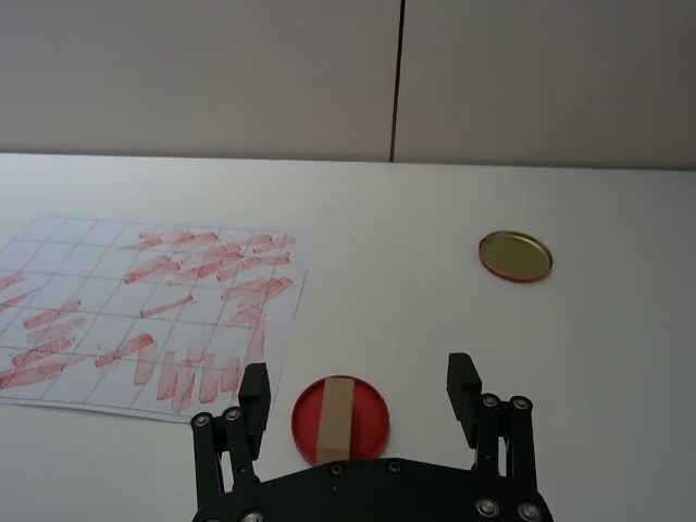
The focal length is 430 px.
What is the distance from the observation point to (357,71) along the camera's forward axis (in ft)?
1.447

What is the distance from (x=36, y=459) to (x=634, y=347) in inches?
16.84

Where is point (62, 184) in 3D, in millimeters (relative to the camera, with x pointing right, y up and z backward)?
(-314, 86, -472)

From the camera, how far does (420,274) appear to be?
1.249 feet

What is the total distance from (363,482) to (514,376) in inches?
8.96

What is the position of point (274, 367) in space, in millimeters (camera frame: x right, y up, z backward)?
(-52, -77, -315)

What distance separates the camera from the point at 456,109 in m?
0.465

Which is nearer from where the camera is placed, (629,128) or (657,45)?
(657,45)

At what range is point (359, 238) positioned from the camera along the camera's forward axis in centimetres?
41.3

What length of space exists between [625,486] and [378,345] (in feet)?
0.579

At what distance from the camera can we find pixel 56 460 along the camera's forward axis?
265 mm

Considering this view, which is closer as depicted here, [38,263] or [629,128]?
[38,263]

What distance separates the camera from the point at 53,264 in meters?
0.386

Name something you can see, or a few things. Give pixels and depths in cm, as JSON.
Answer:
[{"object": "stamp", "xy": [335, 417], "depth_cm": 24.6}]

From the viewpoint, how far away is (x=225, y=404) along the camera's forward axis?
29.1cm

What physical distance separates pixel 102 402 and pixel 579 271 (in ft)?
1.314

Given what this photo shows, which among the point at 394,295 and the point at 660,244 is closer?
the point at 394,295

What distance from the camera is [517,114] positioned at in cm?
46.5
